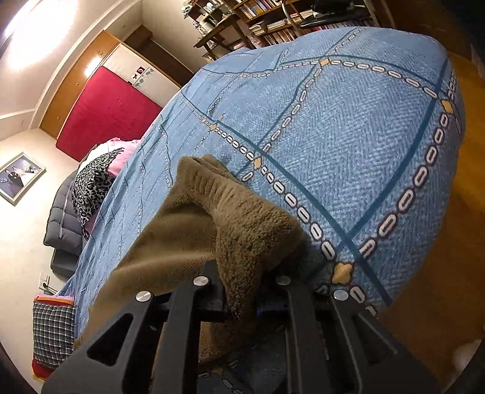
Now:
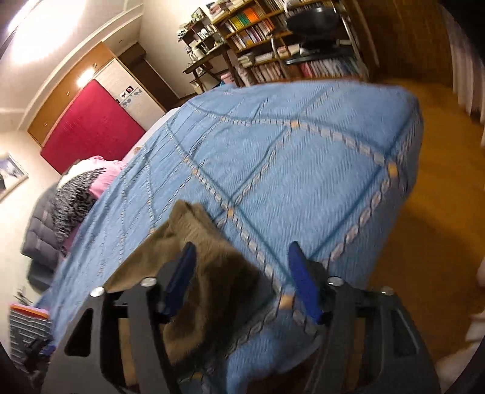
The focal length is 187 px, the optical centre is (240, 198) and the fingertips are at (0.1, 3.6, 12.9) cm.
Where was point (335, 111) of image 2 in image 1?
[368, 47]
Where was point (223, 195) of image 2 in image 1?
[248, 145]
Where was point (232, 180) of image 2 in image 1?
[257, 127]
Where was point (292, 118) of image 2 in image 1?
[320, 57]
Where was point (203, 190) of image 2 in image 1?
[224, 143]
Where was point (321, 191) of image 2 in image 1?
[373, 124]
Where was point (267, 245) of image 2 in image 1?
[311, 196]
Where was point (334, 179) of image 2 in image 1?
[385, 110]
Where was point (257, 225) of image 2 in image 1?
[294, 173]
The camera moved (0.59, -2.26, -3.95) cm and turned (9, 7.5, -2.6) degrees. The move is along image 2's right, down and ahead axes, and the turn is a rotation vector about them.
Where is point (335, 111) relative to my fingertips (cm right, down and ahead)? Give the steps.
Same point in image 1: (368, 47)
Lens distortion: too large to triangulate
Depth: about 17.9 cm
Right of the camera: about 11.1 cm
Down from the camera: about -10.2 cm
Offset = (right, down, depth) - fingertips = (11.1, -10.2, 17.9) - (0.1, 3.6, 12.9) = (11.0, -13.8, 5.0) cm
Between the fingers? no
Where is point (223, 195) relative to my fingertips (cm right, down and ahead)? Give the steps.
Same point in image 1: (248, 145)
Lens distortion: too large to triangulate
Depth: about 23.6 cm
Right of the camera = (x - centre x) * depth / focal length = (223 - 240) * 23.6 / 187 = -2.1 cm
Down from the camera = (y - centre y) * depth / focal length = (195 - 198) * 23.6 / 187 = -0.4 cm
Offset = (right, down, depth) - fingertips = (-2.1, -0.4, 23.6) - (0.1, 3.6, 12.9) = (-2.2, -4.0, 10.7) cm
Between the fingers? no
